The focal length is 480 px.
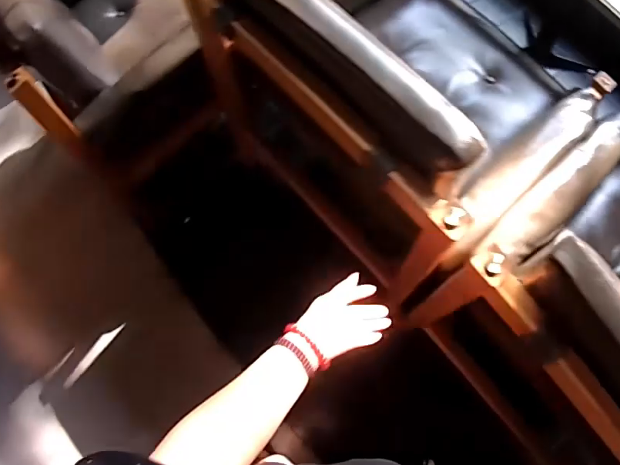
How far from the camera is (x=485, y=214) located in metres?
0.782

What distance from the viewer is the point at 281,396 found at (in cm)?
47.4

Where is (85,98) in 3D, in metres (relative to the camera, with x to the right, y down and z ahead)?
(-0.480, -0.283, 0.900)

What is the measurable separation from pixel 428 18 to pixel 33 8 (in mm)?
980

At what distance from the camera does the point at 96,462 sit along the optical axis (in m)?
0.309

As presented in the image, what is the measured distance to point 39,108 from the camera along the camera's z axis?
0.782 m

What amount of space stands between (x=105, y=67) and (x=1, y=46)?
289 mm

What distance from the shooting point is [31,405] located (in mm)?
1304

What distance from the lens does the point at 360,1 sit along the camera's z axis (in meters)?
1.130

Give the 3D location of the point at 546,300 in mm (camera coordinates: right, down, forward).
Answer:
(306, 88, 558)

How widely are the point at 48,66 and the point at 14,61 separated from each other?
0.255 ft

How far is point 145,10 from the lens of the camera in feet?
3.964

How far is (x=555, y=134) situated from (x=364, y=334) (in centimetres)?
61.9

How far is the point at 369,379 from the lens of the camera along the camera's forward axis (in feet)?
4.091

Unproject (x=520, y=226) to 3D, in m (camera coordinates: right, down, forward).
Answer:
(0.373, -0.012, 0.787)

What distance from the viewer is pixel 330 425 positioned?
1.382 m
